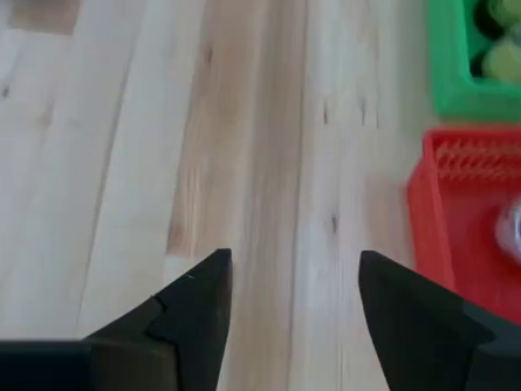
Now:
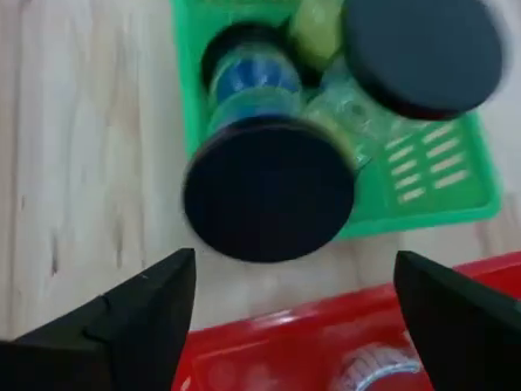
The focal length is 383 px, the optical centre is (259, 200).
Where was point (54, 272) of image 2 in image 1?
[325, 123]
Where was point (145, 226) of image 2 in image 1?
[380, 103]
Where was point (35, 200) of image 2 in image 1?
[315, 78]
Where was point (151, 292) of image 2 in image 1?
on the gripper
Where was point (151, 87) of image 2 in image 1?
[385, 21]
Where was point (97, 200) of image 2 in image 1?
[351, 83]
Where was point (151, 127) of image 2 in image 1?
[384, 45]
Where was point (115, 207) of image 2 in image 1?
[361, 89]
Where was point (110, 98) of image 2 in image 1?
[359, 25]
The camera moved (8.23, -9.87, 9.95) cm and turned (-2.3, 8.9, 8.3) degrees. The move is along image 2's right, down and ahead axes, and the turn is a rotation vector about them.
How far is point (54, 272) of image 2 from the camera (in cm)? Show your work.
Match in image 1: (325, 123)
Lens distortion: small
Corrected for the turn = (325, 123) rotated by (2.3, -8.9, -8.3) degrees = (253, 103)
Disparity in x = 253 - 54 = 199 px
Pixels from centre = 253 - 259 = -6 px
Depth = (focal length · move right - pixels from centre · move ahead) / disparity = (383 · 8.23 - (-6) · 9.95) / 199 = (3152.09 - (-59.7)) / 199 = 3211.79 / 199 = 16.1 cm
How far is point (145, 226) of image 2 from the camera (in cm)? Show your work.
Match in image 1: (380, 103)
Lens distortion: small
Corrected for the turn = (380, 103) rotated by (2.3, -8.9, -8.3) degrees = (303, 78)
Disparity in x = 303 - 145 = 158 px
Pixels from centre = 303 - 259 = 44 px
Depth = (focal length · move right - pixels from centre · move ahead) / disparity = (383 · 8.23 - 44 · 9.95) / 158 = (3152.09 - 437.8) / 158 = 2714.29 / 158 = 17.2 cm
